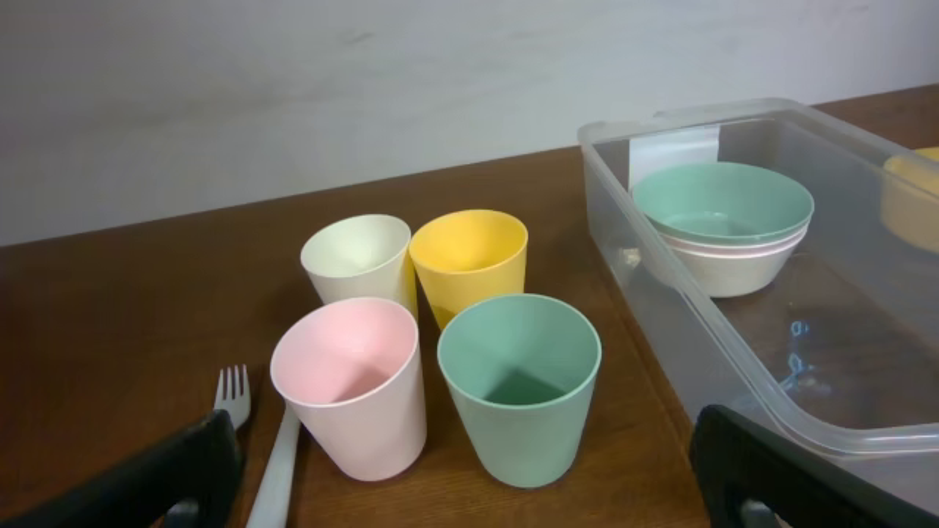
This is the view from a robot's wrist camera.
1. Is less or more of the bowl located at (722, 204) found on the photo's left half than on its right half?
less
2. In a y-up frame laid over the photo, is the y component of the offset vector from the pink cup located at (346, 354) toward the yellow cup located at (471, 242) negative or positive?
positive
3. Suppose the lens faces south horizontally: is the bowl located at (722, 204) more to the west or east of the image centre?
west
